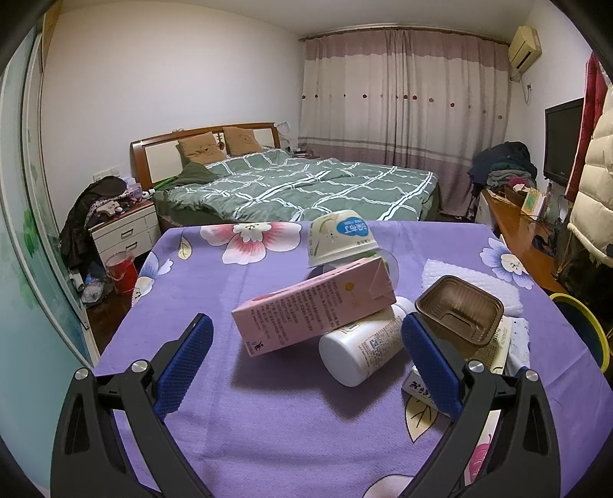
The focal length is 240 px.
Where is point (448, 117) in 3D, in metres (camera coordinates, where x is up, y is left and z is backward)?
(1.646, -1.752, -2.116)

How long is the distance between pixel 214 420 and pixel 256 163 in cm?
231.9

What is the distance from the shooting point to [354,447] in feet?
0.386

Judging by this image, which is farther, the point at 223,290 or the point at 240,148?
the point at 240,148

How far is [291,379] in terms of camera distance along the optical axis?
17.2 cm

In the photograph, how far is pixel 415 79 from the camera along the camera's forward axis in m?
2.111

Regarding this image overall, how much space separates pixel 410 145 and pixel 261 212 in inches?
97.50

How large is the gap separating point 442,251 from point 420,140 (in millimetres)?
2832

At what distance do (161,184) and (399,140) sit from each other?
108.74 inches

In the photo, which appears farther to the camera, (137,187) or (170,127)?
(170,127)

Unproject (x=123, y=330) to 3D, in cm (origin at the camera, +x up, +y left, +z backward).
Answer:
(-9.0, 20.9, -20.2)

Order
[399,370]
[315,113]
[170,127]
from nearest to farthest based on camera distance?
[399,370] → [170,127] → [315,113]

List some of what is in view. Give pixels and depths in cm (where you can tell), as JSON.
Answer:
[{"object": "brown plastic tray", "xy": [460, 314], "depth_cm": 17.3}, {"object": "white bottle", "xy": [363, 348], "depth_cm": 14.8}, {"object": "pink carton", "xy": [307, 306], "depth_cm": 16.7}, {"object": "purple flowered tablecloth", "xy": [199, 298], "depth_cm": 26.0}, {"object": "bin", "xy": [597, 337]}, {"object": "white ridged sheet", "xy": [471, 279]}]

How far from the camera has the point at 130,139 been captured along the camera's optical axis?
1494 mm

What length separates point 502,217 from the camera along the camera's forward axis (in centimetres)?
104.6

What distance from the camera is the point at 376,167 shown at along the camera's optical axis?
2006 mm

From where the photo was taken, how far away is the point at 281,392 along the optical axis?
0.161 metres

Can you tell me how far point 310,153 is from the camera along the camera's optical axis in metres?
3.292
